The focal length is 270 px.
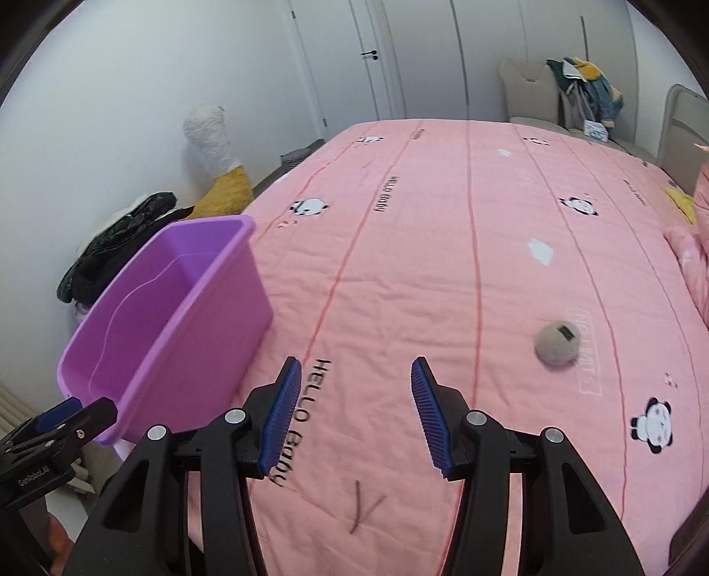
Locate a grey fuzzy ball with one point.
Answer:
(558, 343)

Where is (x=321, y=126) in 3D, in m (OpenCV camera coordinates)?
(-0.409, -2.088, 2.722)

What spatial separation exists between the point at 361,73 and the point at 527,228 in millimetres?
2719

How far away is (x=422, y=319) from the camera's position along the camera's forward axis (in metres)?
0.413

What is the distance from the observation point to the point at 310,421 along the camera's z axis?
33.7 cm

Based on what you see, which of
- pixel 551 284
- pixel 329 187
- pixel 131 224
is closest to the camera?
pixel 551 284

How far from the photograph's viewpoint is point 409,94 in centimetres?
169.0

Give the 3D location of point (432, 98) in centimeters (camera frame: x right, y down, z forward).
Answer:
(60.8, -161.8, 165.4)

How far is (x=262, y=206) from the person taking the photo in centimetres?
77.5

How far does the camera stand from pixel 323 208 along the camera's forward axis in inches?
27.07

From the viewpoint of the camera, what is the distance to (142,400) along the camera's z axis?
0.200 m

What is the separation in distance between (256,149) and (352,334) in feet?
7.793

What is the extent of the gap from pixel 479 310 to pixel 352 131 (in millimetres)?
1240

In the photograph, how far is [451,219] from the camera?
1.858ft

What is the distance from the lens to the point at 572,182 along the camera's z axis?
0.609m

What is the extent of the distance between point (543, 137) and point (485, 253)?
3.394 ft

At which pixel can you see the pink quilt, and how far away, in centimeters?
(442,221), 56.6 centimeters

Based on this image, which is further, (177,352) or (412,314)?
(412,314)

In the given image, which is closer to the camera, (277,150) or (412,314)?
(412,314)
